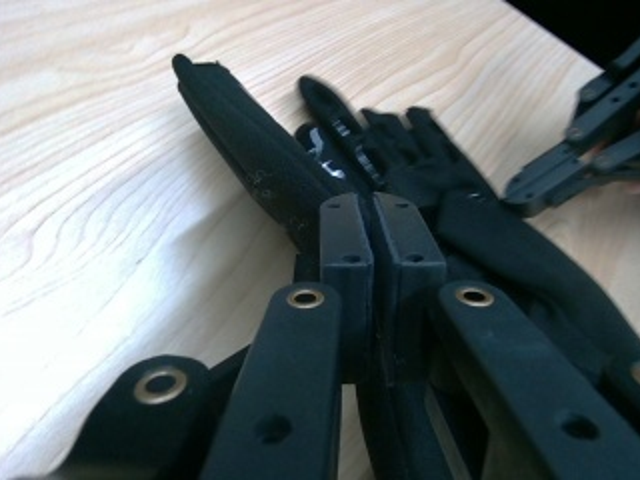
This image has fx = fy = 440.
depth reading for pixel <467, 321>: 3 inches
true distance pixel <261, 231> to pixel <371, 259>: 4 inches
straight-line distance pixel <619, 115> to pixel <467, 321>: 8 inches
pixel <371, 259> camera range: 3 inches
farther-by pixel <497, 89> vs pixel <619, 115>: 4 inches
pixel <361, 443> ↔ pixel <497, 89> distance: 11 inches
foreground pick, pixel <261, 231> vs pixel <435, 165>: pixel <261, 231>
